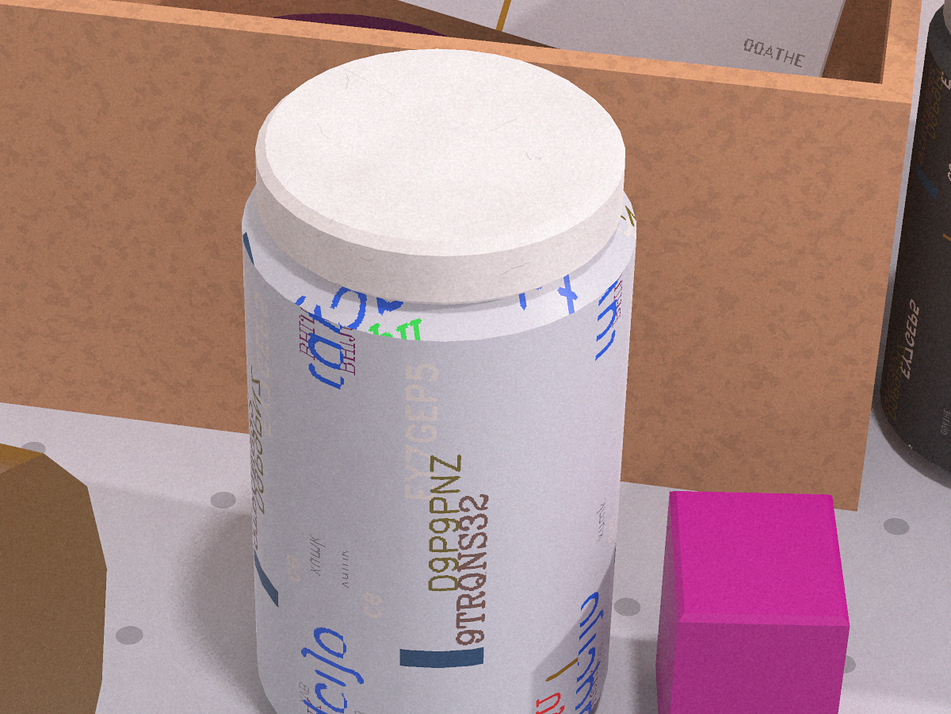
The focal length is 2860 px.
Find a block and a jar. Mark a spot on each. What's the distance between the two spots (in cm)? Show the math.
Block: at (751, 605), depth ≈ 60.3 cm
Jar: at (436, 387), depth ≈ 56.3 cm
Gap across the image ≈ 8.1 cm
Depth gap = 60.3 − 56.3 = 4.0 cm
Total distance = √(gap across the image² + depth gap²) = √(8.1² + 4.0²) = 9.0 cm
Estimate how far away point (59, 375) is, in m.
0.733
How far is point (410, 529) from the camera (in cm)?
58.6
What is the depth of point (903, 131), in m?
0.646
